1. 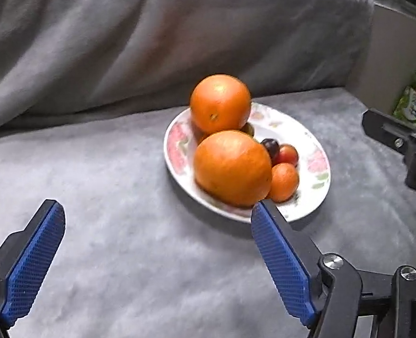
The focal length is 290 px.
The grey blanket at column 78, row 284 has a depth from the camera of 197 mm.
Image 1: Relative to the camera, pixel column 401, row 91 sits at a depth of 694 mm.
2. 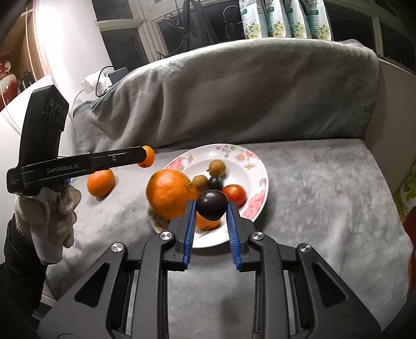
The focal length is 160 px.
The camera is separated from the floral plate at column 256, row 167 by 222 mm.
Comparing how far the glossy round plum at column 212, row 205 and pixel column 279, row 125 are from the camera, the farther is pixel column 279, row 125.
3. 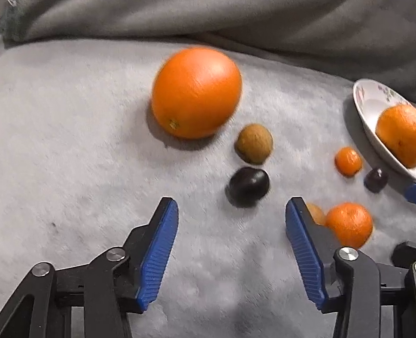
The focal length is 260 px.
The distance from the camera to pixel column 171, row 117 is 171 mm.
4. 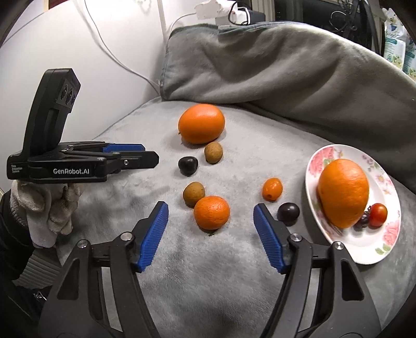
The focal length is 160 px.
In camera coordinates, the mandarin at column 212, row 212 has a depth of 146 mm.
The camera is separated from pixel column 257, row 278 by 117 mm.
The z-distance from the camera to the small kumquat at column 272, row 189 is 170 mm.
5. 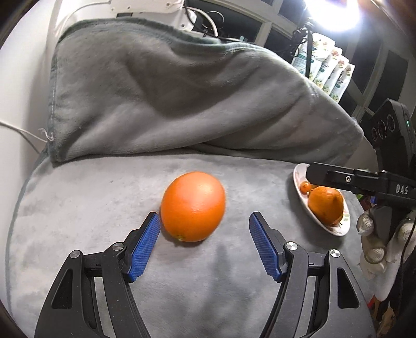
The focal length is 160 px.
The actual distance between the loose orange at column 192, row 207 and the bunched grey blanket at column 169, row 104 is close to 150 mm.
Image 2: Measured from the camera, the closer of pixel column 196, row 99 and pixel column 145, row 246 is pixel column 145, row 246.
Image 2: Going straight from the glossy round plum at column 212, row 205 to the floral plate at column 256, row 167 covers 131 mm.
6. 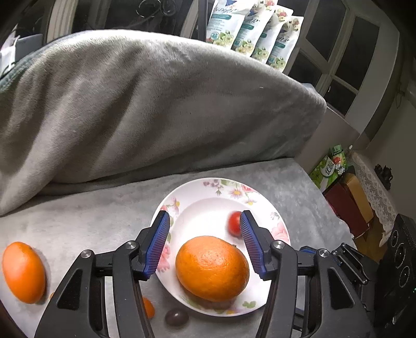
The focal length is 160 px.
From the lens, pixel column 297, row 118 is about 282 mm away.
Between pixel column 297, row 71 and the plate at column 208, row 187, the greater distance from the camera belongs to pixel column 297, row 71.
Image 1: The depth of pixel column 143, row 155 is 307 mm.
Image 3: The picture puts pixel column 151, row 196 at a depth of 163 mm.
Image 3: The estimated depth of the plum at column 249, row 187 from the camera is 167 mm.
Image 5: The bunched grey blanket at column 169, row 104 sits 207 mm from the camera.
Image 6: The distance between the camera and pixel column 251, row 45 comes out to 291 mm.
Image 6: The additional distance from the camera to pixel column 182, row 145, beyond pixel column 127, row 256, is 141 mm.
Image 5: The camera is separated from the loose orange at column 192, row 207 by 135 mm.
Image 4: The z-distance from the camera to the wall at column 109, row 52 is 258 mm.
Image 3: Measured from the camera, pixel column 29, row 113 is 166 mm away.
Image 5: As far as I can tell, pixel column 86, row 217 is 135 mm from the camera.
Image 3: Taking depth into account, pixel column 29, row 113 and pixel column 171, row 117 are 114 mm apart.
